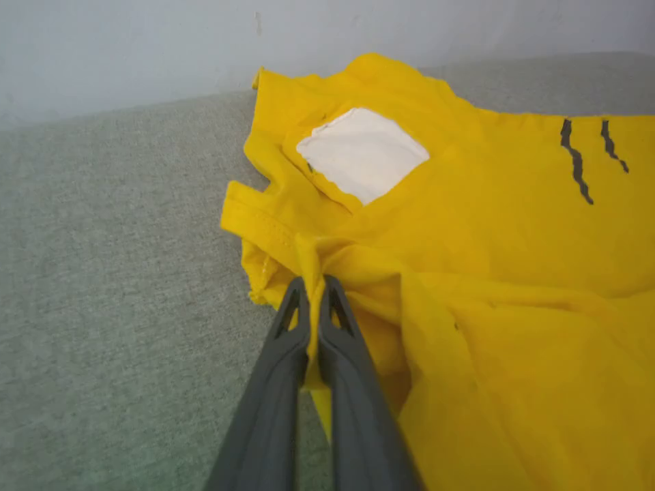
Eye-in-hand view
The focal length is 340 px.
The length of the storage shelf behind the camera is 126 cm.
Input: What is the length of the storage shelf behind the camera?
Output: The storage shelf is 126 cm long.
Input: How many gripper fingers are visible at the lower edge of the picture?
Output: Two gripper fingers are visible.
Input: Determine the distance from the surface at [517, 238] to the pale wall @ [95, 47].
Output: 0.36 m
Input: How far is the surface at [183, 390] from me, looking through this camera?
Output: 0.11 m
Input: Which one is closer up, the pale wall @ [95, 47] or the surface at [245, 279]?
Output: the surface at [245, 279]
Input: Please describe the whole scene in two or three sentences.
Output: A yellow piece of fabric, bearing a white patch and dark wavy marks, lies on a grey textured surface and extends beyond the right side of the view. Dark gripper jaws reach in from the bottom, where a fold of the fabric is raised between them. A pale, plain area resembling a wall runs along the top.
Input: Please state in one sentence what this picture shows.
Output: The picture shows a crumpled yellow piece of fabric with a white patch, lying on a grey surface and gathered near the jaws of a gripper.
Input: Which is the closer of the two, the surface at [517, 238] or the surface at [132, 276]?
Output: the surface at [132, 276]
